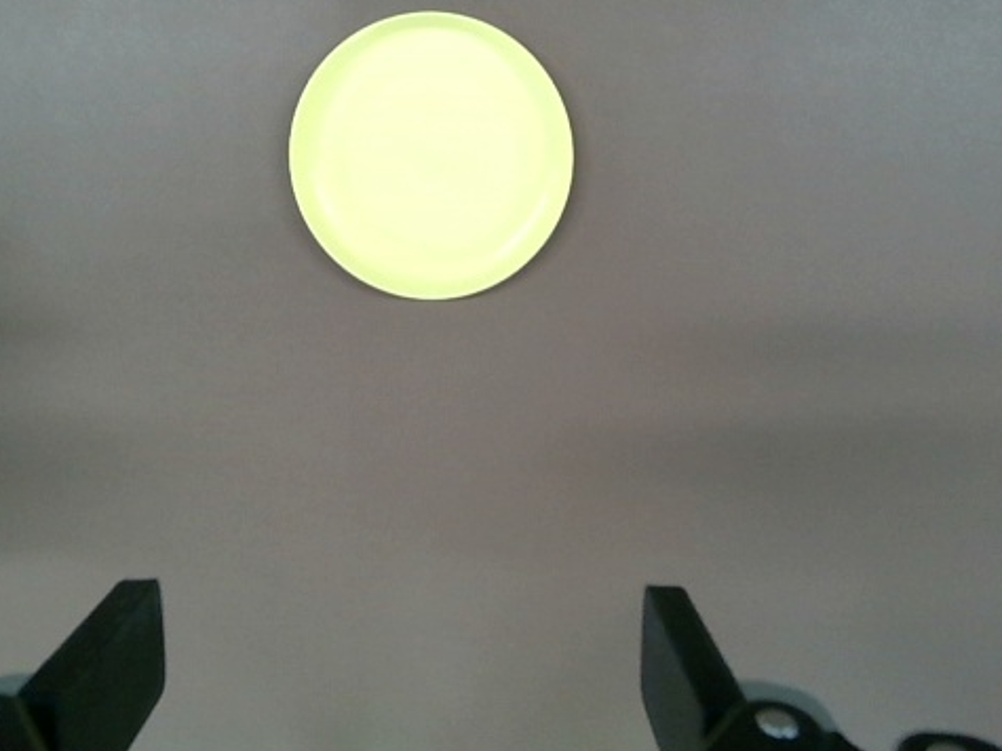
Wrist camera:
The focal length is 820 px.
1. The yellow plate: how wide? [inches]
7.3
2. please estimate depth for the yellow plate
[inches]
21.3
